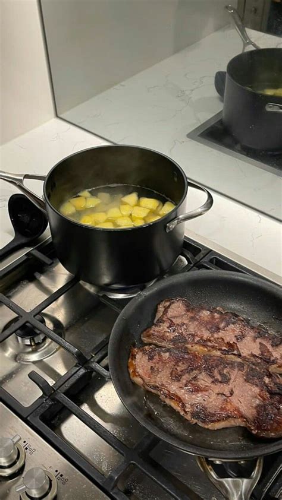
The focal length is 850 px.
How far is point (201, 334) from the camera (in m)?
1.235
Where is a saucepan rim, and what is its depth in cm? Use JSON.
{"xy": [115, 230], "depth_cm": 122.6}
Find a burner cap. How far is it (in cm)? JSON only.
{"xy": [31, 333], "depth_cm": 128.5}
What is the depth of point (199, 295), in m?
1.320
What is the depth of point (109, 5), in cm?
158.5
